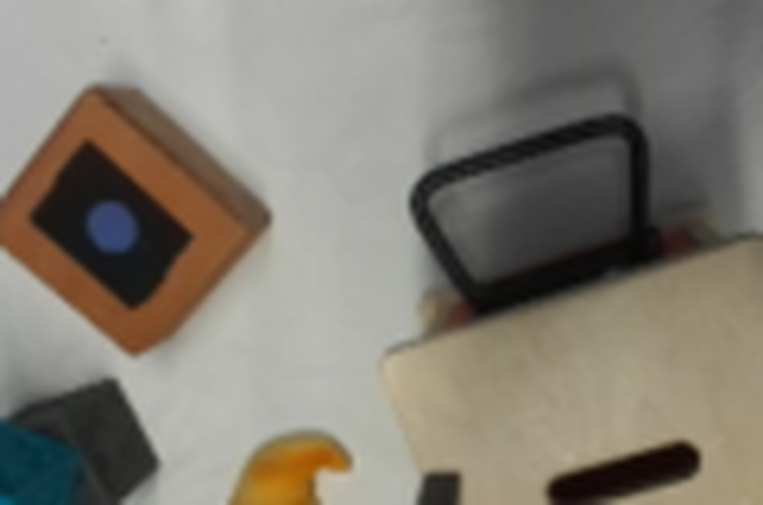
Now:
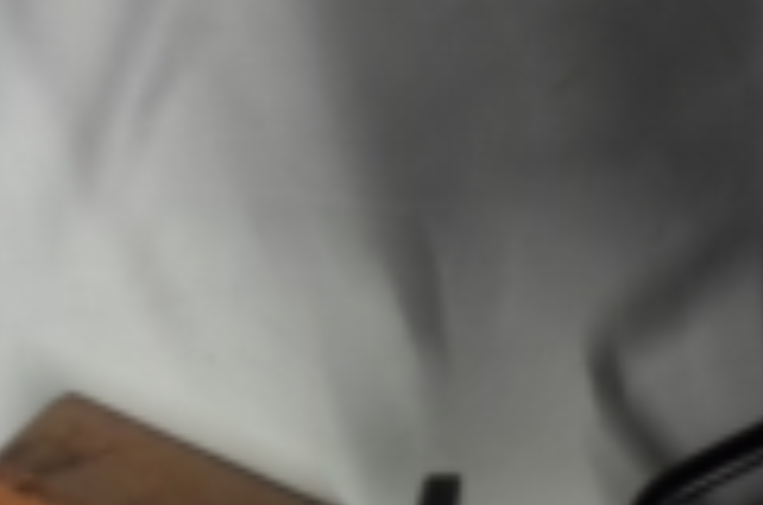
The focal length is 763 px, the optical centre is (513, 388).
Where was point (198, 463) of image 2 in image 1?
[195, 146]
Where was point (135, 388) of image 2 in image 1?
[173, 94]
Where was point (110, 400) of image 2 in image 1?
[156, 98]
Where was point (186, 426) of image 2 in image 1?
[194, 125]
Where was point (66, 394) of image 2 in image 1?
[134, 86]
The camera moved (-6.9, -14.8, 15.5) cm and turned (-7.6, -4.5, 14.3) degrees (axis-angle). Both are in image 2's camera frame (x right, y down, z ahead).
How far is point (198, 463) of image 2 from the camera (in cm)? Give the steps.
Match in image 1: (195, 146)
Lens distortion: small
With the camera's turn undone = (195, 146) rotated by (7.6, 4.5, -14.3) degrees = (188, 122)
Disparity in y = 122 - 463 = -341 px
Pixels from centre = 122 - 388 = -266 px
Depth = (focal length · move down - pixels from centre · move ahead) / disparity = (763 · (-14.8) - (-266) · 15.5) / (-341) = (-11292.4 - (-4123)) / (-341) = -7169.4 / (-341) = 21.0 cm
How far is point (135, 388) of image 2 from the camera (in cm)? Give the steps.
Match in image 1: (173, 94)
Lens distortion: small
With the camera's turn undone = (173, 94) rotated by (7.6, 4.5, -14.3) degrees = (151, 75)
Disparity in y = 75 - 388 = -313 px
Pixels from centre = 75 - 388 = -313 px
Depth = (focal length · move down - pixels from centre · move ahead) / disparity = (763 · (-14.8) - (-313) · 15.5) / (-313) = (-11292.4 - (-4851.5)) / (-313) = -6440.9 / (-313) = 20.6 cm
